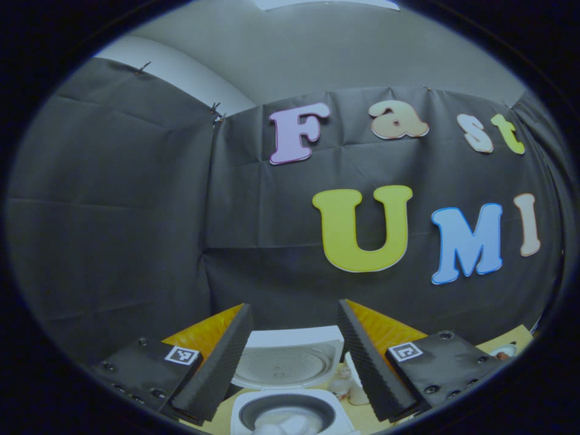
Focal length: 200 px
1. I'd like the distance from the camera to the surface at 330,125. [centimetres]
80.9 cm.
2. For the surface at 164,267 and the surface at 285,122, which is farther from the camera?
The surface at 285,122.
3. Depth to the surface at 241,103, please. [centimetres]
232.9 cm.
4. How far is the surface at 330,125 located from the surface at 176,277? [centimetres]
104.6 cm.
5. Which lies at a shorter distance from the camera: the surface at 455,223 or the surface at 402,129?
The surface at 455,223.
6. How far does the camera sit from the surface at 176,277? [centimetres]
68.1 cm.
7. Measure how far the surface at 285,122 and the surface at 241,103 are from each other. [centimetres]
211.8 cm.
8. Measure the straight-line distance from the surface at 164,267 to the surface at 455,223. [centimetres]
115.8 cm.
